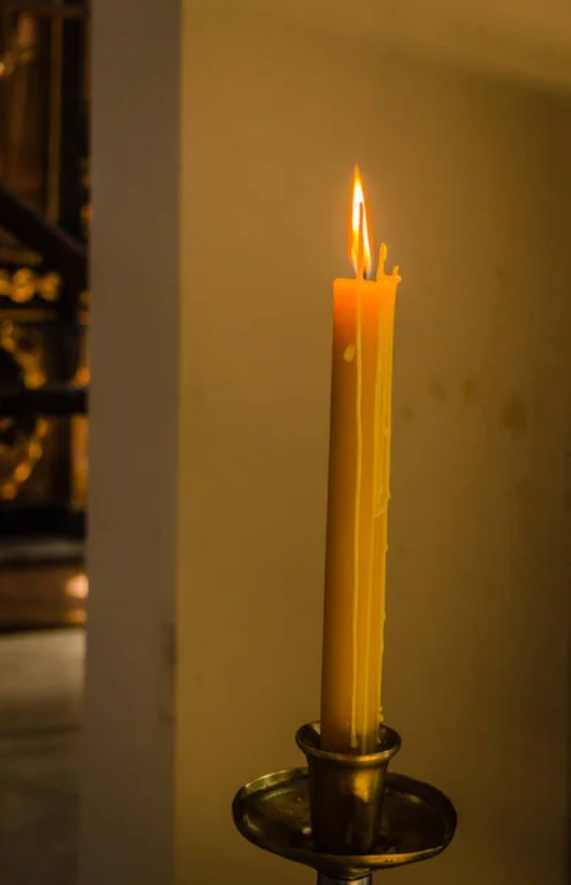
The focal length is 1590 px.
How far is the candle at x=357, y=497 from where the picture was taken?
60.3 centimeters
depth from camera for the candlestick stem
60.9 centimeters
Tell me the distance between the candlestick holder at x=345, y=811 and the candlestick drip pan at x=292, y=828.
3.7 centimeters
Is the candlestick drip pan at less than 100 centimeters from the camera? Answer yes or no.
yes
